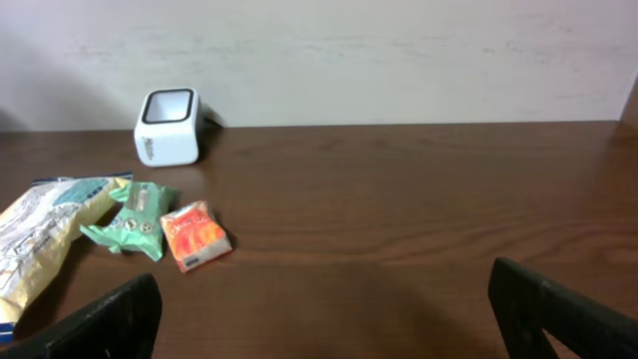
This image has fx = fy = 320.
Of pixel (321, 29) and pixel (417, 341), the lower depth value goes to pixel (417, 341).
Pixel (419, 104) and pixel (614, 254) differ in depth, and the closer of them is pixel (614, 254).
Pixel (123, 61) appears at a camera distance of 22.0 inches.
